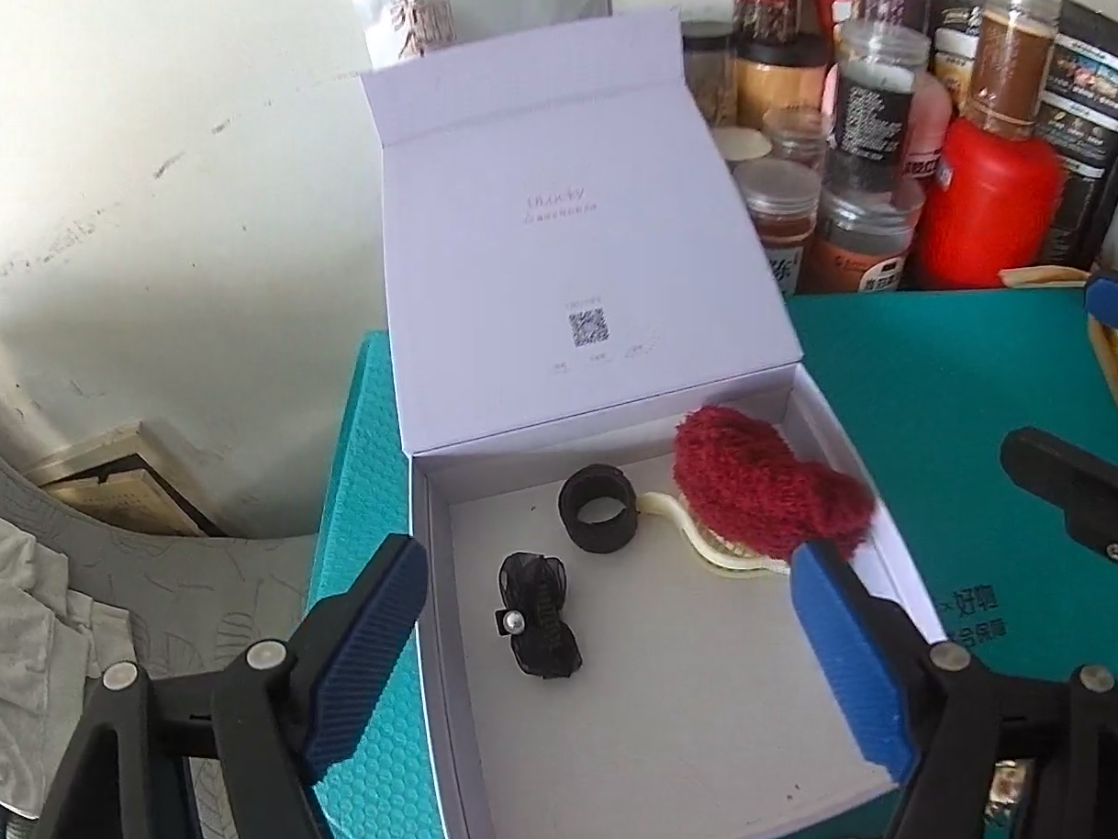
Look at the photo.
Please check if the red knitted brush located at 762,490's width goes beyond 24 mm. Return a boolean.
true

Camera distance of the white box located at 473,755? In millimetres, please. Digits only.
227

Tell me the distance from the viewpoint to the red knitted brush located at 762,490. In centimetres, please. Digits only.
24.5

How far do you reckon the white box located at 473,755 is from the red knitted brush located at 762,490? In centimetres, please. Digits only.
19.1

